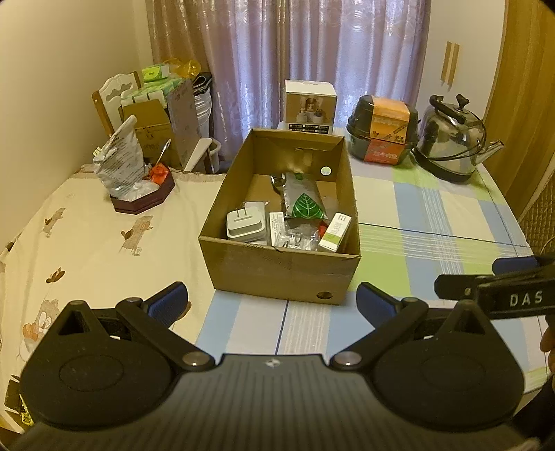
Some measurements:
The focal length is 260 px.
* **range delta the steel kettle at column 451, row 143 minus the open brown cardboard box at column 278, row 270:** 23 cm
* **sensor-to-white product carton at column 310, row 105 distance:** 61 cm
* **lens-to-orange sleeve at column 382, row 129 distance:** 59 cm
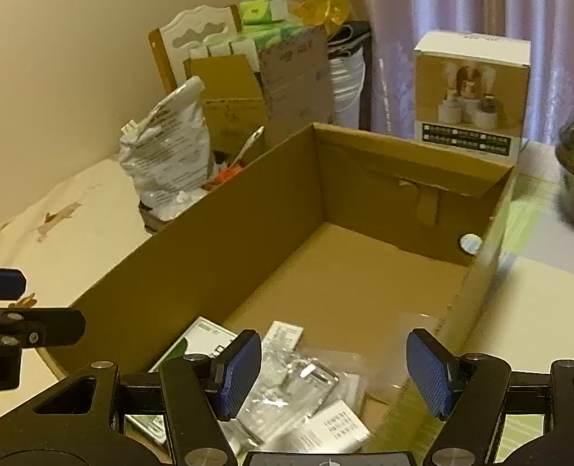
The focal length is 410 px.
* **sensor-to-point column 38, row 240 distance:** 113 cm
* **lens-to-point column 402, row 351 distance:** 34 cm
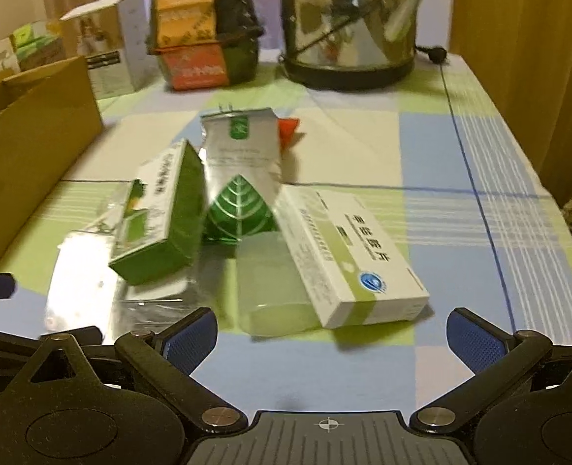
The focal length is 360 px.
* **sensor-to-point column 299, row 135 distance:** 43 cm
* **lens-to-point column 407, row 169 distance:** 36 cm
